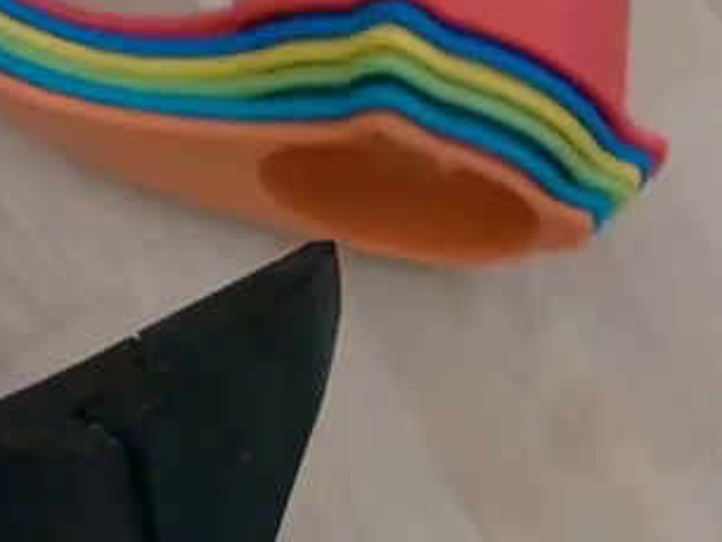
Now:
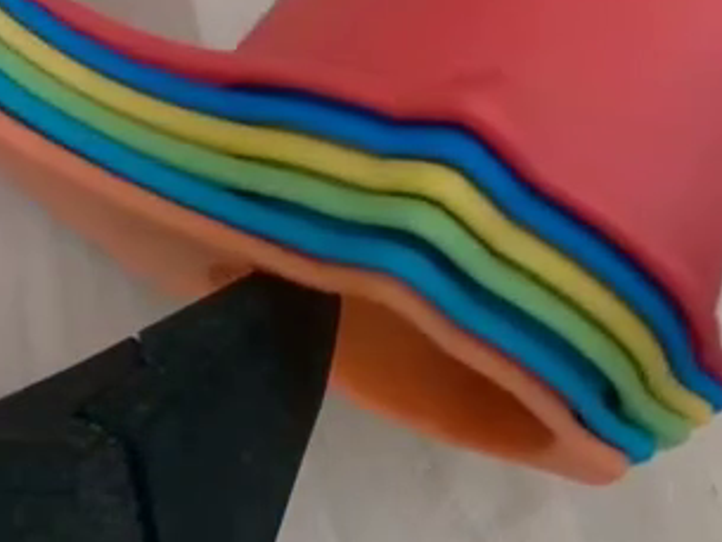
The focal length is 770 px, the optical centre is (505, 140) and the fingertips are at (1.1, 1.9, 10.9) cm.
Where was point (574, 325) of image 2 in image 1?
[518, 119]
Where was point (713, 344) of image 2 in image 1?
[624, 120]
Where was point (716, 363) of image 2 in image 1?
[629, 133]
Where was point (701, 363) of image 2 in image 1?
[618, 135]
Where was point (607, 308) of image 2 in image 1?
[537, 103]
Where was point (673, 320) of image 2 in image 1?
[587, 105]
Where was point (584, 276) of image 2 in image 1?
[513, 82]
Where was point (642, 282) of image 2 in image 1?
[555, 79]
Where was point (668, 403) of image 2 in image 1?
[604, 168]
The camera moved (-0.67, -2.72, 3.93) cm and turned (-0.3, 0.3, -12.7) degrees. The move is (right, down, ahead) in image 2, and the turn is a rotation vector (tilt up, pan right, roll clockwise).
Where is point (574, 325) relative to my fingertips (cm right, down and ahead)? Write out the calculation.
Same point in image 1: (518, 119)
Lens distortion: small
With the camera's turn undone = (518, 119) rotated by (0.3, -0.3, 12.7) degrees = (519, 118)
Parallax in y = 118 - 325 = -207 px
Pixels from centre = 118 - 140 = -22 px
Depth = (focal length * move down - pixels from centre * move ahead) / parallax = (770 * (-2.72) - (-22) * 3.93) / (-207) = (-2094.4 - (-86.46)) / (-207) = -2007.94 / (-207) = 9.7 cm
Right of the camera = (x - centre x) * depth / focal length = (574 - 505) * 9.7 / 770 = 0.9 cm
Down from the camera = (y - centre y) * depth / focal length = (325 - 140) * 9.7 / 770 = 2.3 cm
Offset = (right, down, depth) - fingertips = (0.9, 2.3, 9.7) - (1.1, 1.9, 10.9) = (-0.2, 0.4, -1.2) cm
Is that point where the fingertips would close? yes
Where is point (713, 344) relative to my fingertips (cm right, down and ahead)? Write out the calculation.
Same point in image 1: (624, 120)
Lens distortion: small
With the camera's turn undone = (624, 120) rotated by (0.3, -0.3, 12.7) degrees = (622, 142)
Parallax in y = 142 - 344 = -202 px
Pixels from centre = 142 - 140 = 2 px
Depth = (focal length * move down - pixels from centre * move ahead) / parallax = (770 * (-2.72) - 2 * 3.93) / (-202) = (-2094.4 - 7.86) / (-202) = -2102.26 / (-202) = 10.4 cm
Right of the camera = (x - centre x) * depth / focal length = (713 - 505) * 10.4 / 770 = 2.8 cm
Down from the camera = (y - centre y) * depth / focal length = (344 - 140) * 10.4 / 770 = 2.8 cm
Offset = (right, down, depth) - fingertips = (2.8, 2.8, 10.4) - (1.1, 1.9, 10.9) = (1.7, 0.9, -0.5) cm
Is that point where the fingertips would close? yes
